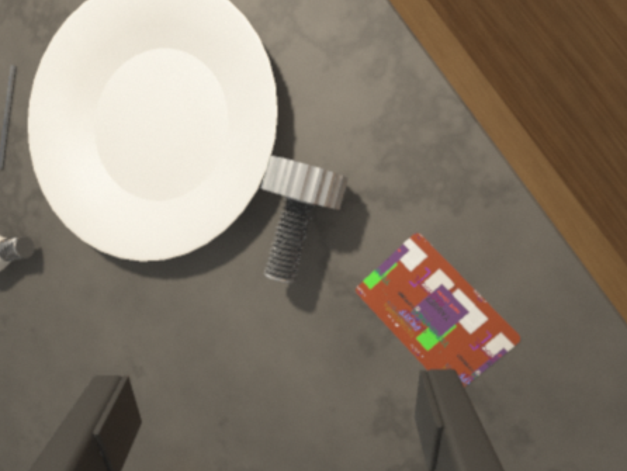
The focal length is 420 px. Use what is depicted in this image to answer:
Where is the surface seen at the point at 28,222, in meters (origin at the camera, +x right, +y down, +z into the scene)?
(-0.219, -0.010, 0.330)

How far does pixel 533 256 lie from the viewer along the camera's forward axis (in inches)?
9.47

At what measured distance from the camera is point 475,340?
249 mm

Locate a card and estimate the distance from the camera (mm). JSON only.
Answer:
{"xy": [436, 311], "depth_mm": 254}

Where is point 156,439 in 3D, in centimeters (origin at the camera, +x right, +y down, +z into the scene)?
(-11.2, 14.5, 30.7)

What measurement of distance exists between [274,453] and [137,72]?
0.278 metres

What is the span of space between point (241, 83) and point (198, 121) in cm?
4.0

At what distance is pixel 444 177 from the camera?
0.825 feet

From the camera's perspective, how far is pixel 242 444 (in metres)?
0.290

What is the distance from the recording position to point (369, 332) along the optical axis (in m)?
0.266

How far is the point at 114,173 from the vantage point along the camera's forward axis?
30.4 centimetres

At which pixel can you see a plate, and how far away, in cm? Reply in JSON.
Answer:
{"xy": [152, 117], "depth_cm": 29.5}

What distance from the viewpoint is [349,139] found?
265mm

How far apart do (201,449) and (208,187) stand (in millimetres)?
181

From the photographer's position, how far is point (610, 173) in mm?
688

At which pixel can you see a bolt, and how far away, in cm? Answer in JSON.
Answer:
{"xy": [297, 211], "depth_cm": 24.2}
